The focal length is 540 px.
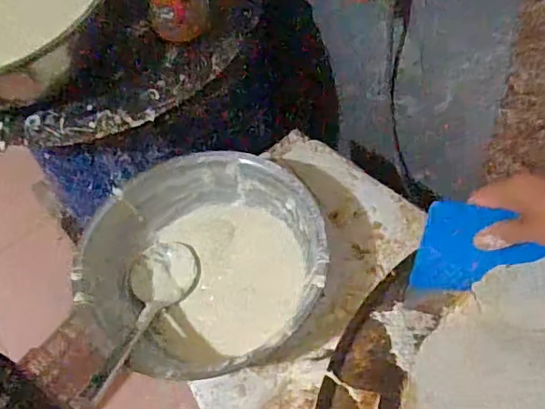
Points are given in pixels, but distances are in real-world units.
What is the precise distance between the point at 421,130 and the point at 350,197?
0.20 meters

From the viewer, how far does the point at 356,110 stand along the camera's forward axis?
3.818ft

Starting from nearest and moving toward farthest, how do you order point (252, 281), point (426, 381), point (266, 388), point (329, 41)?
1. point (426, 381)
2. point (266, 388)
3. point (252, 281)
4. point (329, 41)

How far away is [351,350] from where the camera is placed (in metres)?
0.51

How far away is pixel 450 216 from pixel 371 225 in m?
0.42

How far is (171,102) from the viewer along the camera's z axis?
884mm

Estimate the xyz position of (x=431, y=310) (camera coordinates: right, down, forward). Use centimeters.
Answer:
(14.9, 9.9, 50.8)

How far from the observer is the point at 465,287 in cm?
49.8

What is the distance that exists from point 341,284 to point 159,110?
15.96 inches

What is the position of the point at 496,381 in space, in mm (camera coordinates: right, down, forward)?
(191, 150, 461)

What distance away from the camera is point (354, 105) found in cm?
116.0

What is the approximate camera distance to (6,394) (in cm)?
142.2

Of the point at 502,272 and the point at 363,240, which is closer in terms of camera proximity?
the point at 502,272

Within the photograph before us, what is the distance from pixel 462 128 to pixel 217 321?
51.7 centimetres

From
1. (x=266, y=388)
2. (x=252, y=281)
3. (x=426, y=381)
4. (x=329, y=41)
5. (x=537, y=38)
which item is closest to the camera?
(x=426, y=381)

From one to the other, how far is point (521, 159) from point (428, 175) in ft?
0.76

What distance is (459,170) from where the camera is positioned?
977 millimetres

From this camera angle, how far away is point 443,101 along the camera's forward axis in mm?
926

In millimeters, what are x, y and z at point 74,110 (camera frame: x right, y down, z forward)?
(-316, -150, 865)

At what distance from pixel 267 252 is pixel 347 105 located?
0.45 m

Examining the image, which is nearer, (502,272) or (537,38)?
(502,272)

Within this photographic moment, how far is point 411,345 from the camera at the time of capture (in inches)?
19.50

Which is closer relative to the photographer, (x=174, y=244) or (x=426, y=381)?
(x=426, y=381)
